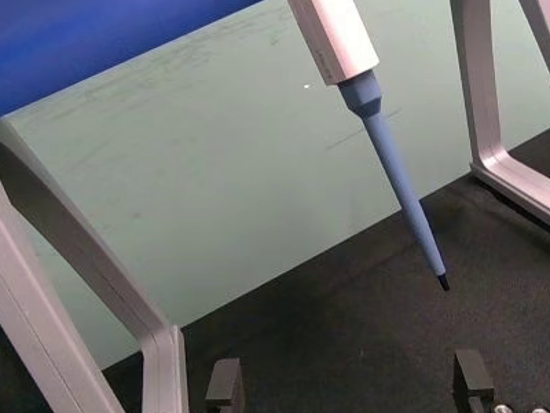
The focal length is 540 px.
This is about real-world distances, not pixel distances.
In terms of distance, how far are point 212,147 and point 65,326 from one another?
1.484 feet

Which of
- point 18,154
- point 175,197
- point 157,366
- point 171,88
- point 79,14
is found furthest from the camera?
point 175,197

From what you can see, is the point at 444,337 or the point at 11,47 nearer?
the point at 11,47

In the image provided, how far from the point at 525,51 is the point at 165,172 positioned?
0.537 m

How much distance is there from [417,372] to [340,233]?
496 millimetres

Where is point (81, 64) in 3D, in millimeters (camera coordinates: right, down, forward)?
(-86, -64, 245)

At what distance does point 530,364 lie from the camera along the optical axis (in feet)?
0.894

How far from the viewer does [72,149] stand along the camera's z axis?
65.1 cm

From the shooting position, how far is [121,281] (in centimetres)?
37.5

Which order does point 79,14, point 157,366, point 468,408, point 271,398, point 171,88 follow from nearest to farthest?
point 468,408 < point 79,14 < point 271,398 < point 157,366 < point 171,88

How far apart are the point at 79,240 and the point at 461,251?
247 millimetres

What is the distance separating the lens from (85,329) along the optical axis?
2.453ft

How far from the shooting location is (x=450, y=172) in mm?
800

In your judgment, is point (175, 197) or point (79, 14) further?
point (175, 197)

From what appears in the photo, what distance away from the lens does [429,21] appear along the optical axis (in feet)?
2.315

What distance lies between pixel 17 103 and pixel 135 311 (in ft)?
0.618

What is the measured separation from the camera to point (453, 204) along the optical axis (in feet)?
1.340

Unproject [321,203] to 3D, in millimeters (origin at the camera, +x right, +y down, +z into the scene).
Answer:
(66, -5, 768)

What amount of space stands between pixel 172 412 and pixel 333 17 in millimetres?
258

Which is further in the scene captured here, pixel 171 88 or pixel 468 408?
pixel 171 88

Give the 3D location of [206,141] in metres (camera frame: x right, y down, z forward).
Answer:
(-0.085, -0.083, 0.690)

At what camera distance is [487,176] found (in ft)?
1.316

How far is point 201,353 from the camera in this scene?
40.5 centimetres
